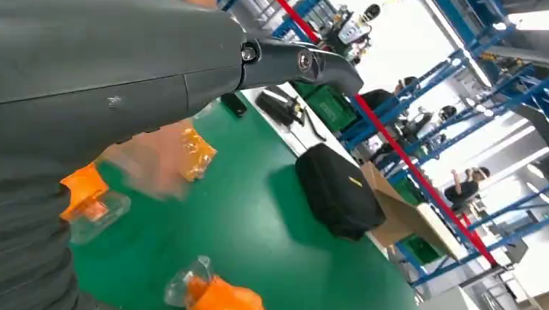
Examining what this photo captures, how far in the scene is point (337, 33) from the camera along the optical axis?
409.5cm

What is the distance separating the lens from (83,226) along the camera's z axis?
1.111ft

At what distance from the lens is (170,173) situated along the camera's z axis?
0.512m

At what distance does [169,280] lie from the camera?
380mm

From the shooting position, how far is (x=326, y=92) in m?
2.665

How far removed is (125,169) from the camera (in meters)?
0.447

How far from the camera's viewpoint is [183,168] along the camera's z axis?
1.756 feet

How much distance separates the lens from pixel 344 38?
4127mm

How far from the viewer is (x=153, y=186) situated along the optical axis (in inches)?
18.30
